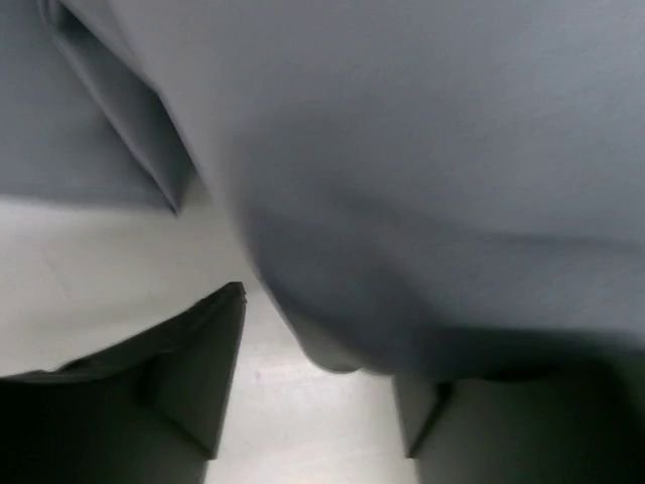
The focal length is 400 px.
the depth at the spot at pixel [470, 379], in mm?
70 millimetres

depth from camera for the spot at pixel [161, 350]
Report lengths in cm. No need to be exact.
9 centimetres

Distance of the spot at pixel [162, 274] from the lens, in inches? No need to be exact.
7 inches

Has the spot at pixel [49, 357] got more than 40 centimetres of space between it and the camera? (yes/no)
No

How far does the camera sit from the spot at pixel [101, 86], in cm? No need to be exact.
15 centimetres

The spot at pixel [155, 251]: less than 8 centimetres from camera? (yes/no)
No

